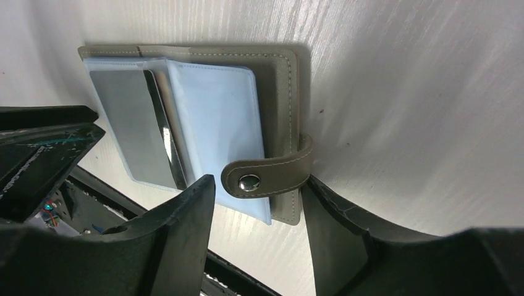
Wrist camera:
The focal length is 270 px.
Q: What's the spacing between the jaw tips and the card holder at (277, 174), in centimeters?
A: 3.5cm
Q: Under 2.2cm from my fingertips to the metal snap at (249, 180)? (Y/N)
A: N
